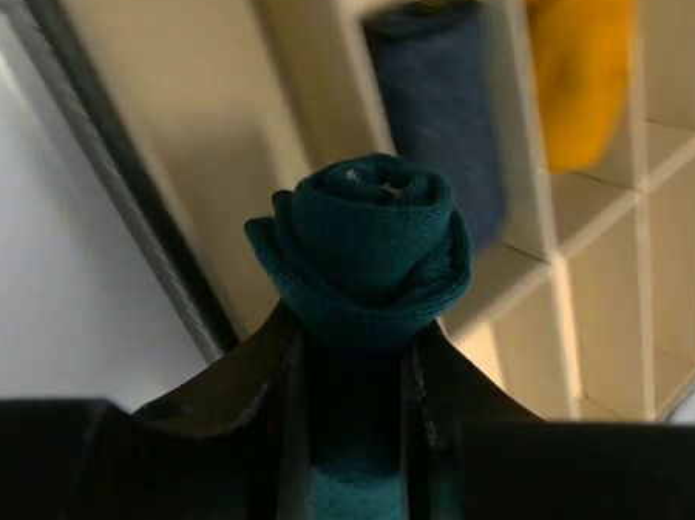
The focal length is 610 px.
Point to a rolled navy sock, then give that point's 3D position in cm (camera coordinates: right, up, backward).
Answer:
[439, 101], at (2.9, 5.0, -18.7)

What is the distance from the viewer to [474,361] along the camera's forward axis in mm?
294

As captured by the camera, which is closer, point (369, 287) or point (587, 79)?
point (369, 287)

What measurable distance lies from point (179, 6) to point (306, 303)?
103 millimetres

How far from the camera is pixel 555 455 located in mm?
32

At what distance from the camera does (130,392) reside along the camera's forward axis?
20.5cm

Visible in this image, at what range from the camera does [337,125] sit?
18.7cm

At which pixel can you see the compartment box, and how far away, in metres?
(128,54), 0.164 metres

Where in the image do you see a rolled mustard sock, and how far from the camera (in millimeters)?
[576,23], 203 millimeters

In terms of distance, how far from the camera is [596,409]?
0.36 m

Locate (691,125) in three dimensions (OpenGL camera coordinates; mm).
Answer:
(164, 64, -273)

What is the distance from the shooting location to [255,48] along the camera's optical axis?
0.594ft

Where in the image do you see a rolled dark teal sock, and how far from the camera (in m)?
(363, 243), 0.109 m

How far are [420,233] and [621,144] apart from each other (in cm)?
18.6

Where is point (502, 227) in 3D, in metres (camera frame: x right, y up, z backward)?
(0.059, 0.012, -0.225)

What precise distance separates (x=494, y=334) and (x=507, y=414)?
8.90 inches

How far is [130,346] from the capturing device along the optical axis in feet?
0.65

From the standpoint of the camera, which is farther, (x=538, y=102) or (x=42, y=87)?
(x=538, y=102)

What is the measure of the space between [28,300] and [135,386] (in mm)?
46

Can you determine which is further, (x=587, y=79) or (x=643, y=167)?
(x=643, y=167)

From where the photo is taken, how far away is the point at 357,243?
11.0 centimetres
